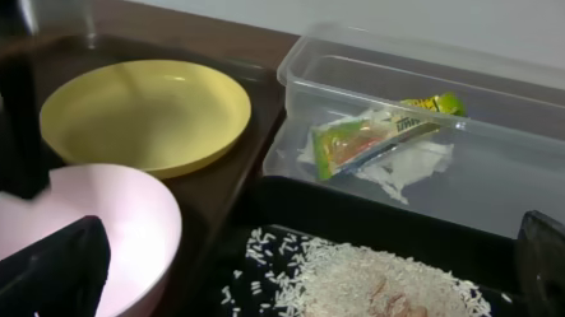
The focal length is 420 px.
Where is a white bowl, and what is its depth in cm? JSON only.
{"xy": [116, 192], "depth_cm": 27.0}
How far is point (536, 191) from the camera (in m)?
0.347
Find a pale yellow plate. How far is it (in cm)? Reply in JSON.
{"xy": [149, 115], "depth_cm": 40.2}
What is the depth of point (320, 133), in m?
0.361
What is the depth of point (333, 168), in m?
0.344
